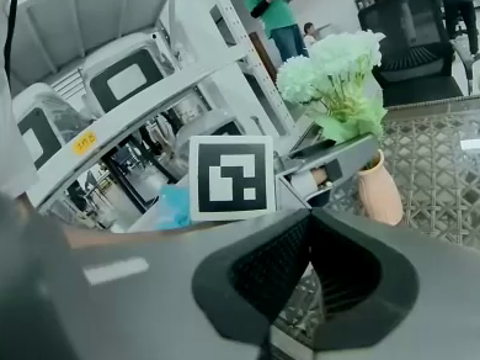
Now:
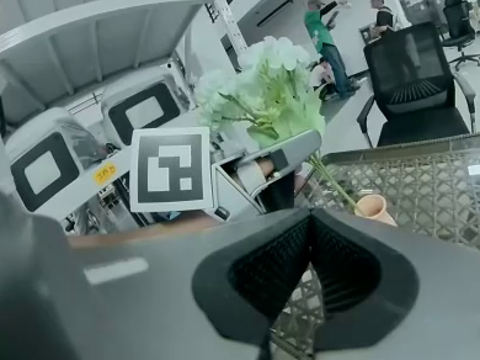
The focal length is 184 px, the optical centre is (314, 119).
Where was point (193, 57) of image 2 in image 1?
[178, 25]
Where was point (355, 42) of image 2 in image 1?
[350, 12]
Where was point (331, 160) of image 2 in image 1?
hidden
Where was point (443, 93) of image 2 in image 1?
[440, 60]
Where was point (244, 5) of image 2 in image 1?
out of view
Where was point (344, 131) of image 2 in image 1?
hidden
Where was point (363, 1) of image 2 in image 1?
out of view
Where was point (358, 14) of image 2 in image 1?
out of view
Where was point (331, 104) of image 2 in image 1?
hidden
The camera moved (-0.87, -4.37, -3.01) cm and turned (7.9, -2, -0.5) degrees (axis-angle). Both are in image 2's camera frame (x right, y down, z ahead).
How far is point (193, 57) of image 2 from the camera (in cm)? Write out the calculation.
Match in image 1: (178, 25)
Lens distortion: too large to triangulate
Depth by eye ~ 93.4 cm
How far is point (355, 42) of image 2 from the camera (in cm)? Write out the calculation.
Match in image 1: (350, 12)
Lens distortion: too large to triangulate
Depth by eye ~ 409.0 cm
